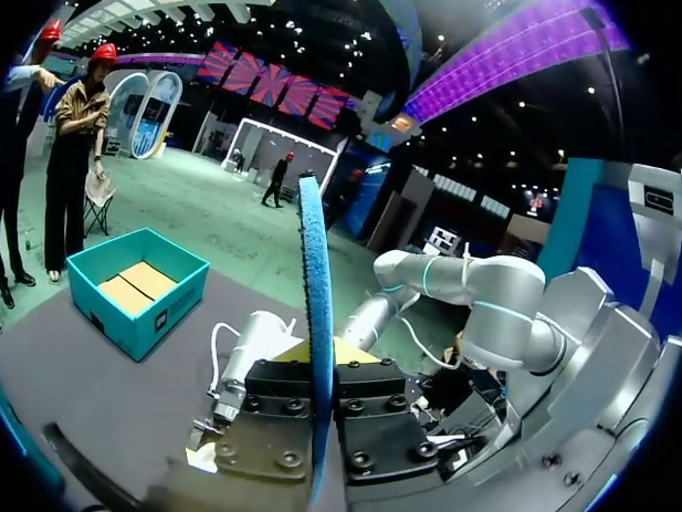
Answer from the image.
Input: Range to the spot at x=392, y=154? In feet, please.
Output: 20
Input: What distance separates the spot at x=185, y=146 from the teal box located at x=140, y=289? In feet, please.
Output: 24
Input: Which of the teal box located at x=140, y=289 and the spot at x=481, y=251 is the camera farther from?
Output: spot at x=481, y=251
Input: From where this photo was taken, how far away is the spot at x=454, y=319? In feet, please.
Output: 14
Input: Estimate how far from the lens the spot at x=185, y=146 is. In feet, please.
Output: 18
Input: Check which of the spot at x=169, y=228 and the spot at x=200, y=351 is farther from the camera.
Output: spot at x=169, y=228
